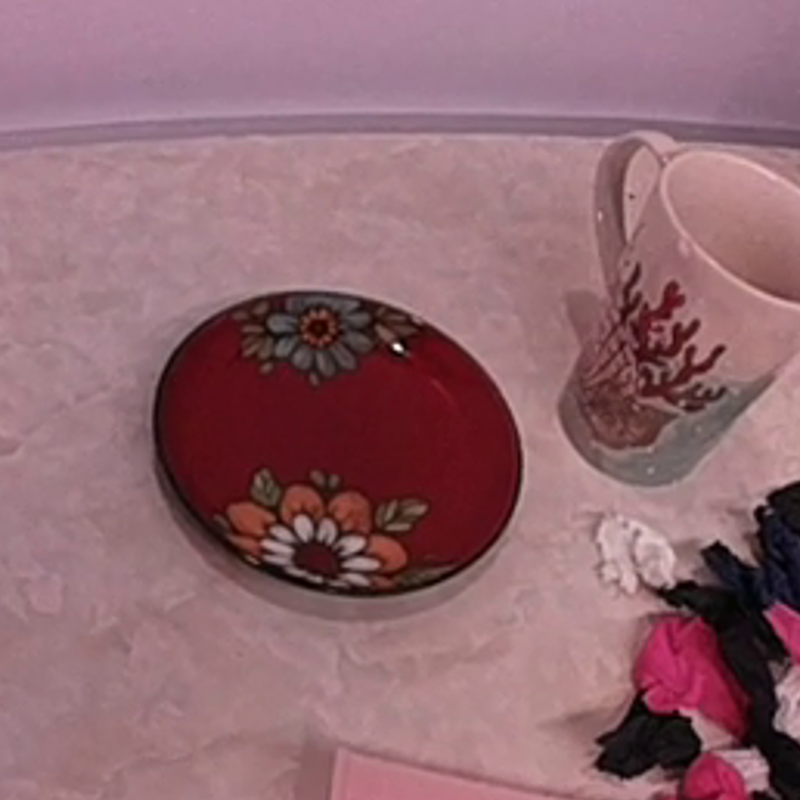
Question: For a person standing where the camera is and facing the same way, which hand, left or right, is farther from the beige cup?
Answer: left

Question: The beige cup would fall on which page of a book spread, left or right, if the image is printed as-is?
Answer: right

